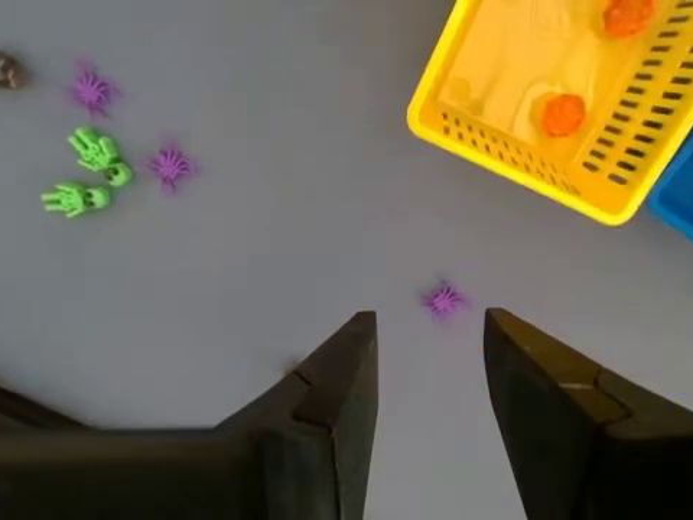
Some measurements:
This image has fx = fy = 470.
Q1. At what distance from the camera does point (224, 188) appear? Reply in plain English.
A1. Somewhere near 27.1 cm.

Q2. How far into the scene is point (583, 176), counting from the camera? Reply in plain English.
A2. Maybe 23.4 cm.

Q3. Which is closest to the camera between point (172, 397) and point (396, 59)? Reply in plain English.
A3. Looks like point (396, 59).

